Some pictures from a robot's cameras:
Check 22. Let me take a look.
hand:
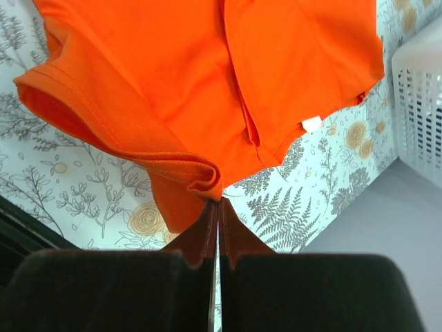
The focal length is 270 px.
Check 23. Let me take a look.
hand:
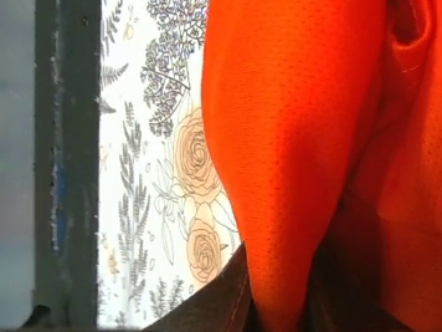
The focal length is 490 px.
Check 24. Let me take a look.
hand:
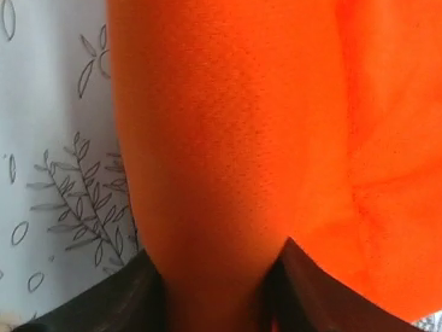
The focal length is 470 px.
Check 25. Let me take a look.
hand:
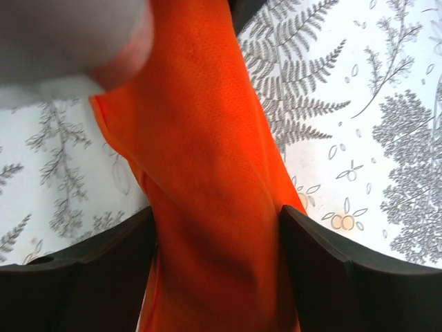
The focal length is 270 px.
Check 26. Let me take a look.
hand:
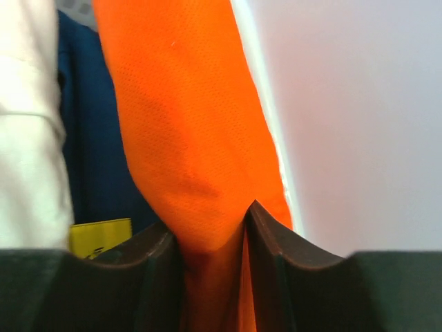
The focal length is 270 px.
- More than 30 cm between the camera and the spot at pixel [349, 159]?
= No
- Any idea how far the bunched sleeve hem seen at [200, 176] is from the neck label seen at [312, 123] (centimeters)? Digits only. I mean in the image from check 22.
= 22.2
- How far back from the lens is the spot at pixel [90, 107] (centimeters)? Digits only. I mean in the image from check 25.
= 16.1
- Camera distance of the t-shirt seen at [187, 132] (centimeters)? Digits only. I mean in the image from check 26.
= 9.1
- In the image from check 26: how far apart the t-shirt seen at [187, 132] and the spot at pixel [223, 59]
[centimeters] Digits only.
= 3.1
